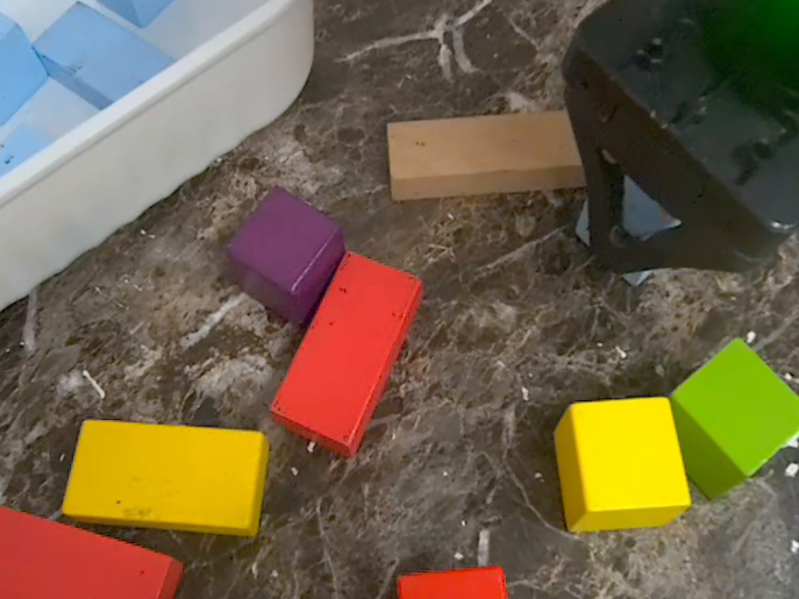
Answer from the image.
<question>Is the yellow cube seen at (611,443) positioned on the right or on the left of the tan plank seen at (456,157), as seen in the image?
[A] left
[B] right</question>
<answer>[B]</answer>
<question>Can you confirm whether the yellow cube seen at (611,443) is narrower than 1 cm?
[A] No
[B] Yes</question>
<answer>[A]</answer>
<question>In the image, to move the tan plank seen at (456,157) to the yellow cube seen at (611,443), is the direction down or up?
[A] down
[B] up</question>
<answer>[A]</answer>
